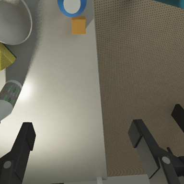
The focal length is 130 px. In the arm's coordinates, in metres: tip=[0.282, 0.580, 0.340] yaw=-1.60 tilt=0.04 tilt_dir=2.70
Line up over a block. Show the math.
Block: pixel (78, 25)
Spot straight below the gripper: (75, 29)
Error right in the picture ~ 0.008 m
Error up in the picture ~ 0.010 m
Picture right, in the arm's axes = (cos(yaw), sin(yaw)) = (cos(-1.60), sin(-1.60)) = (-0.029, -1.000)
Picture up, in the arm's axes = (-sin(yaw), cos(yaw)) = (1.000, -0.029)
Move = error right * picture right + error up * picture up = 0.008 * (-0.029, -1.000) + 0.010 * (1.000, -0.029) = (0.010, -0.008) m
New position = tip + move = (0.282, 0.580) + (0.010, -0.008) = (0.292, 0.572) m
Distance to move = sqrt(0.010**2 + (-0.008)**2) = 0.013 m
Lined up to begin with (within 0.02 m)? 0.013 < 0.02, so yes
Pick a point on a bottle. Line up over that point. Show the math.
Bottle: pixel (5, 102)
Spot straight below the gripper: (75, 29)
Error right in the picture ~ -0.226 m
Error up in the picture ~ -0.193 m
Picture right, in the arm's axes = (cos(yaw), sin(yaw)) = (cos(-1.60), sin(-1.60)) = (-0.029, -1.000)
Picture up, in the arm's axes = (-sin(yaw), cos(yaw)) = (1.000, -0.029)
Move = error right * picture right + error up * picture up = -0.226 * (-0.029, -1.000) + (-0.193) * (1.000, -0.029) = (-0.186, 0.232) m
New position = tip + move = (0.282, 0.580) + (-0.186, 0.232) = (0.096, 0.812) m
Distance to move = sqrt((-0.186)**2 + 0.232**2) = 0.297 m
Lined up to begin with (within 0.02 m)? 0.297 >= 0.02, so no
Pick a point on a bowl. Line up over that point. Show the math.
Bowl: pixel (5, 19)
Spot straight below the gripper: (75, 29)
Error right in the picture ~ -0.194 m
Error up in the picture ~ 0.018 m
Picture right, in the arm's axes = (cos(yaw), sin(yaw)) = (cos(-1.60), sin(-1.60)) = (-0.029, -1.000)
Picture up, in the arm's axes = (-sin(yaw), cos(yaw)) = (1.000, -0.029)
Move = error right * picture right + error up * picture up = -0.194 * (-0.029, -1.000) + 0.018 * (1.000, -0.029) = (0.024, 0.193) m
New position = tip + move = (0.282, 0.580) + (0.024, 0.193) = (0.306, 0.773) m
Distance to move = sqrt(0.024**2 + 0.193**2) = 0.194 m
Lined up to begin with (within 0.02 m)? 0.194 >= 0.02, so no
